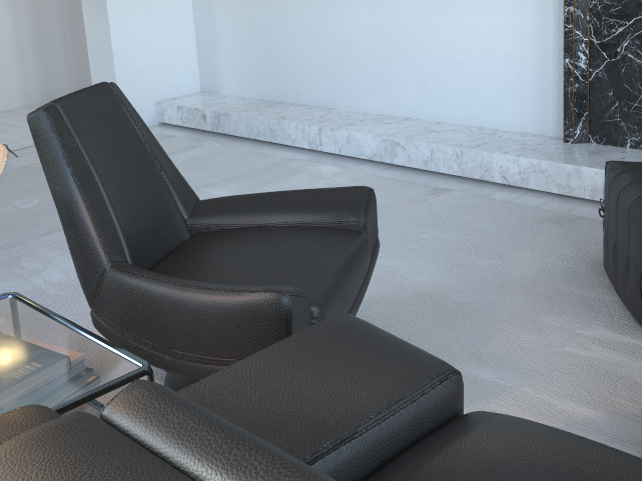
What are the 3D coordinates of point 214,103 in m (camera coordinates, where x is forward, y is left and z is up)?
(5.52, 0.67, 0.86)

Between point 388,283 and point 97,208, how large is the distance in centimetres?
117

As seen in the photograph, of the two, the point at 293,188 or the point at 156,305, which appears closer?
the point at 156,305

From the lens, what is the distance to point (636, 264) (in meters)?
2.64

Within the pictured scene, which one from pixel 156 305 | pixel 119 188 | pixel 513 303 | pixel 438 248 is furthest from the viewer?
pixel 438 248

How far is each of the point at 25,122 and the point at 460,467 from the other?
5.34 meters

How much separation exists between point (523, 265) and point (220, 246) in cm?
119

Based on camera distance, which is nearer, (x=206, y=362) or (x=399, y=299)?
(x=206, y=362)

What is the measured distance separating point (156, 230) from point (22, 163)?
2858 millimetres

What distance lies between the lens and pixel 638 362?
97.6 inches

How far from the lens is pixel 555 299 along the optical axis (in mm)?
2888

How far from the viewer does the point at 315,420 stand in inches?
59.5

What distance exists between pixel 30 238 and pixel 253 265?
174cm

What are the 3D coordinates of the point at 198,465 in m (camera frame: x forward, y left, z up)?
(1.06, 0.14, -0.26)

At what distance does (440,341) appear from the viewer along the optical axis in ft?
8.66

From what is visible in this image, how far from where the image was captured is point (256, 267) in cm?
228

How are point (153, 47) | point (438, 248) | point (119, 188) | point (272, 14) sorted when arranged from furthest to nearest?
1. point (153, 47)
2. point (272, 14)
3. point (438, 248)
4. point (119, 188)

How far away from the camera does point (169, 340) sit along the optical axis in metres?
2.06

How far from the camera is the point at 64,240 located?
3.64m

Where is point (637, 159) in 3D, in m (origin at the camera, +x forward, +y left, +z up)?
(3.76, -1.30, 0.34)

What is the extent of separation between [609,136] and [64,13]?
15.0 ft

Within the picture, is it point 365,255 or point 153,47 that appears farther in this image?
point 153,47

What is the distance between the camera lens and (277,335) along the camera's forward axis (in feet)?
6.39
